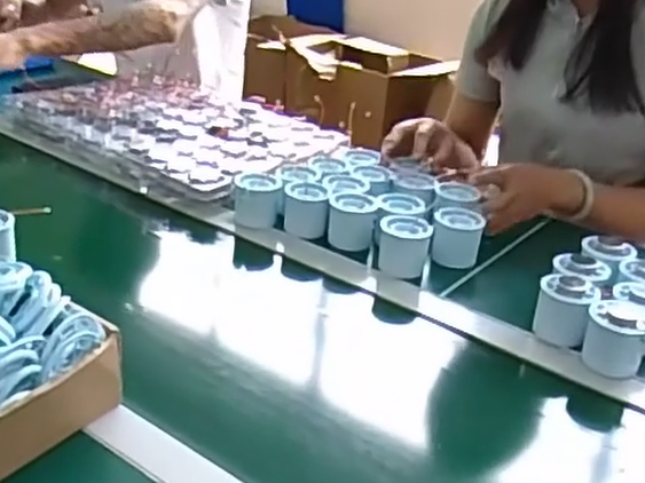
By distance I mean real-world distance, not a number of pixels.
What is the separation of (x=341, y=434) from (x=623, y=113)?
0.650 metres

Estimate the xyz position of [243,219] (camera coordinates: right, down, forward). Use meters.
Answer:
(-0.099, -0.028, 1.025)

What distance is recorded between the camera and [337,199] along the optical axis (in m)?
0.977

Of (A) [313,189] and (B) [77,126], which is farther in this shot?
(B) [77,126]

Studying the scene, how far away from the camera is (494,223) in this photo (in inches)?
42.45

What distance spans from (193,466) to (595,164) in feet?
2.528

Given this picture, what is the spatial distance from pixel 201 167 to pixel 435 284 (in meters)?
0.345

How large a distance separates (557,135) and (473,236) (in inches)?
10.81

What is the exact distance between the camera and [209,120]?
1.234 meters

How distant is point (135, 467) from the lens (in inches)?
23.97

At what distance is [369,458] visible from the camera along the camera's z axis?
25.38 inches

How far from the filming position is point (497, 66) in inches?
48.59

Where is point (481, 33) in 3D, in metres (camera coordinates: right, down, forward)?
(0.241, -0.315, 1.251)

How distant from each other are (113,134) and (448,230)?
51.7 cm

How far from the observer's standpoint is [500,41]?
1261 millimetres

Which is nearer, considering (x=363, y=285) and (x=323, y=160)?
(x=363, y=285)

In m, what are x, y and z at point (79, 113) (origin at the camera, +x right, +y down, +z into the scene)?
(-0.374, -0.197, 1.247)

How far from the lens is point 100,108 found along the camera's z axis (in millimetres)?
1276

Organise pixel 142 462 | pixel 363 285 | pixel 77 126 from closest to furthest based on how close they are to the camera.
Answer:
pixel 142 462
pixel 363 285
pixel 77 126

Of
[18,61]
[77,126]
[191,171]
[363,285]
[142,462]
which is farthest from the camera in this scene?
[18,61]

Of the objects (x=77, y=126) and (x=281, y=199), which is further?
(x=77, y=126)

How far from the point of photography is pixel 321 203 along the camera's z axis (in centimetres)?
98.7

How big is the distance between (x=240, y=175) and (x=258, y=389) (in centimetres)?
38.8
